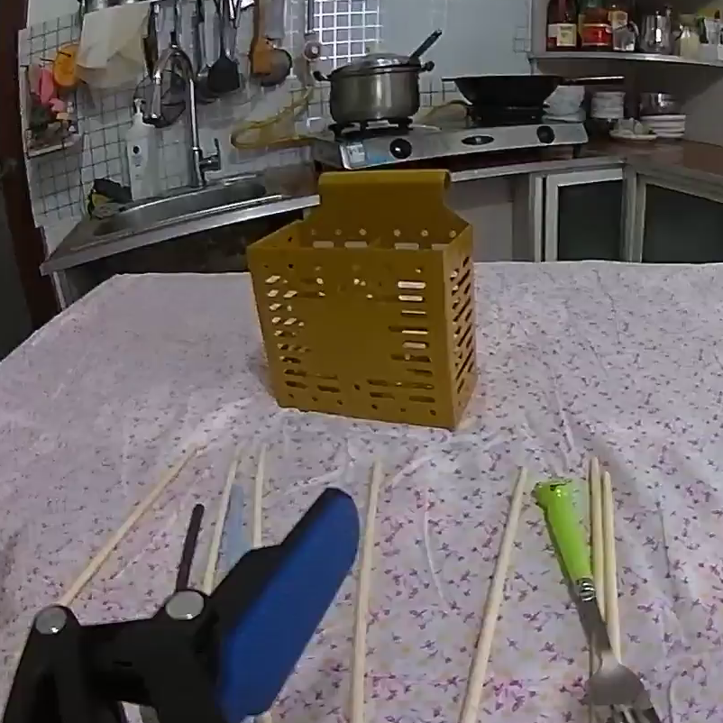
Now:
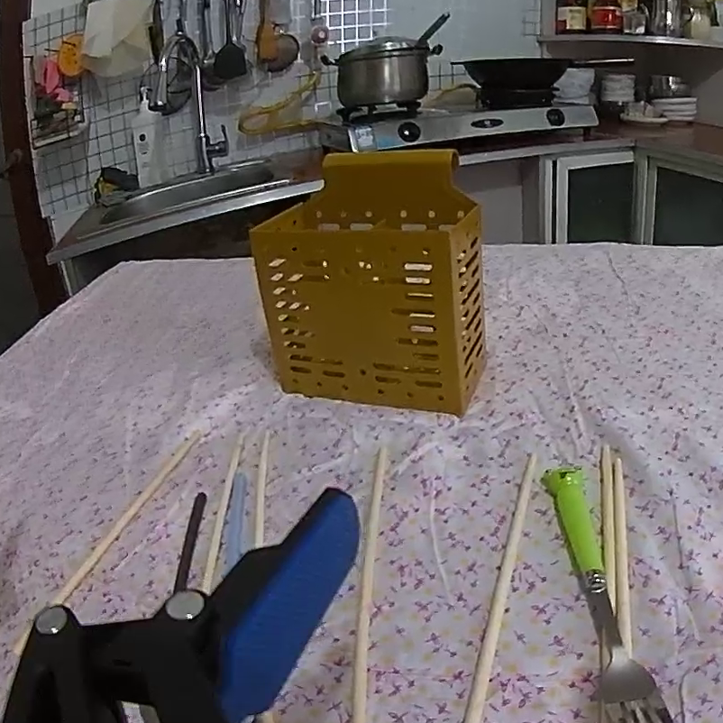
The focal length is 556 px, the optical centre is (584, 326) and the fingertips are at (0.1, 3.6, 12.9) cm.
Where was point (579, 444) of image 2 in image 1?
[568, 457]
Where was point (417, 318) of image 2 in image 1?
[410, 335]
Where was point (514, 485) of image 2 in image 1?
[505, 497]
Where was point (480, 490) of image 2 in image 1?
[473, 503]
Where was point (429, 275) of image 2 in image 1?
[422, 293]
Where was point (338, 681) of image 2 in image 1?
[336, 686]
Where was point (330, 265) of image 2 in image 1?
[325, 282]
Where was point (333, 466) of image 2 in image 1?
[328, 479]
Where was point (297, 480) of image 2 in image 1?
[294, 492]
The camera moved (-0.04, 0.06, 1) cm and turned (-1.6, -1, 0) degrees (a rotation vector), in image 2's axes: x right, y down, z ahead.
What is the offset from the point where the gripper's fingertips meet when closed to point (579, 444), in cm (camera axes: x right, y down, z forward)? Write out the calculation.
Same point in image 1: (568, 457)
Lens distortion: small
With the camera's turn undone = (568, 457) rotated by (1.6, 1, 0) degrees = (578, 441)
Disparity in y = 441 - 444 = -3 px, too small to triangulate
Depth ≈ 34.5 cm
Right of the camera = (x - centre x) * depth / focal length = (579 - 584) * 34.5 / 556 = -0.3 cm
Down from the camera = (y - centre y) * depth / focal length = (444 - 326) * 34.5 / 556 = 7.3 cm
Offset = (right, down, depth) - fingertips = (-0.3, 7.3, 34.5) - (0.1, 3.6, 12.9) = (-0.4, 3.7, 21.6) cm
Between the fingers? no
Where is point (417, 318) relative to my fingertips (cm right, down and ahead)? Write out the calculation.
Same point in image 1: (410, 335)
Lens distortion: small
With the camera's turn undone = (410, 335) rotated by (1.6, 1, 0) degrees = (421, 319)
Disparity in x = 421 - 417 = 4 px, too small to triangulate
Depth ≈ 34.1 cm
Right of the camera ≈ -10.5 cm
Down from the camera ≈ -0.5 cm
Offset = (right, down, depth) - fingertips = (-10.5, -0.5, 34.1) - (0.1, 3.6, 12.9) = (-10.6, -4.1, 21.2) cm
Between the fingers? no
